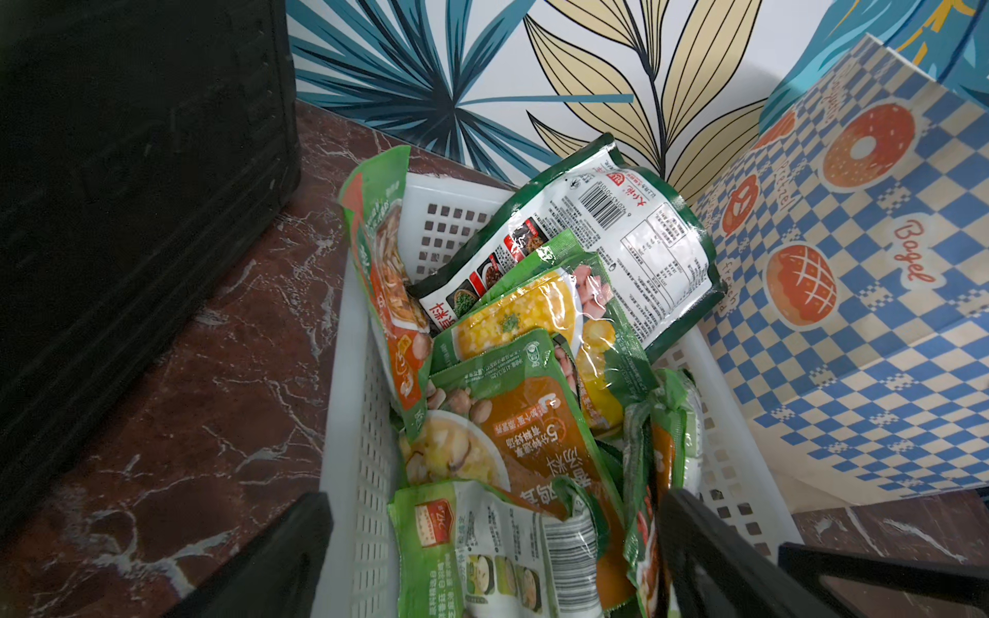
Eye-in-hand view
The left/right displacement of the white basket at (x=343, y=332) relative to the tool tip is 76 mm left.
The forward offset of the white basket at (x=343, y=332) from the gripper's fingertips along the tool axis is 90 mm.
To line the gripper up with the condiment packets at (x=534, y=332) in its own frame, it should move 28 mm right and 35 mm down.
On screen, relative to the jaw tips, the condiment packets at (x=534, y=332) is higher.
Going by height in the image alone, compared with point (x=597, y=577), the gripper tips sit higher.
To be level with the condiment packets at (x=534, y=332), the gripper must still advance 144 mm.
